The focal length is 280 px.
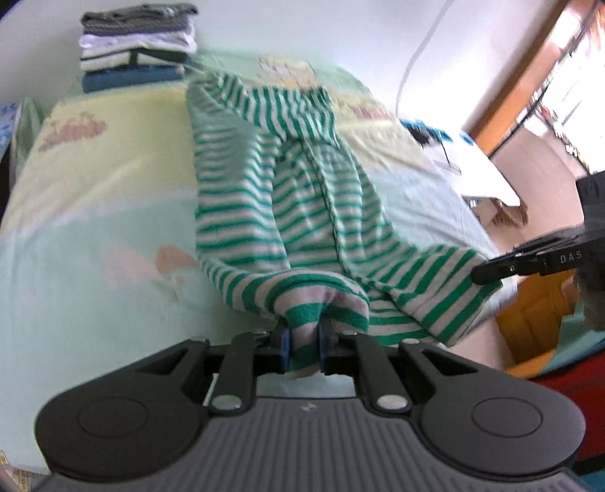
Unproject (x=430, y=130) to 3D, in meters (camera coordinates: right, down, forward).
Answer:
(0.488, -0.517, 1.021)

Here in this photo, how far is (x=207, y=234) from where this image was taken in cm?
26.7

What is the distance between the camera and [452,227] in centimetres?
44.5

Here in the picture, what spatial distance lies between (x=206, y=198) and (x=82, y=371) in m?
0.214

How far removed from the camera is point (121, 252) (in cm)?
24.2

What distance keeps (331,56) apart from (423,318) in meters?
0.827

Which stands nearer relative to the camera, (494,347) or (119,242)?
(119,242)

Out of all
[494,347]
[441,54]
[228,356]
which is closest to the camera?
[228,356]

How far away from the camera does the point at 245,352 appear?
0.294 ft

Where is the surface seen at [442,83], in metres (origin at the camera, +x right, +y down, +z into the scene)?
(0.549, -0.727, 0.943)

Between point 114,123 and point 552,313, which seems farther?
point 552,313

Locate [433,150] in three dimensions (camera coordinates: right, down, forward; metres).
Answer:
(0.431, -0.375, 0.897)

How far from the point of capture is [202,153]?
0.324 metres

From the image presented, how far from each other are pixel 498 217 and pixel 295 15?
2081mm

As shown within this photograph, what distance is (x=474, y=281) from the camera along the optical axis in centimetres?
22.9

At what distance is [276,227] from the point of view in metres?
0.291

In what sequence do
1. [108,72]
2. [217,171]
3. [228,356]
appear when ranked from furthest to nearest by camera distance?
[108,72]
[217,171]
[228,356]

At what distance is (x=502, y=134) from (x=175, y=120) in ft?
5.790

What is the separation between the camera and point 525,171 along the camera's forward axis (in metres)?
2.036

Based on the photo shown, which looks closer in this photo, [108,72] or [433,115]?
[108,72]

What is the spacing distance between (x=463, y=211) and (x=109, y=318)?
1.890 feet

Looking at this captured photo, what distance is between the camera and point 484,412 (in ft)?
0.173

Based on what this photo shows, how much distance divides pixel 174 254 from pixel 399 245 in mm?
268
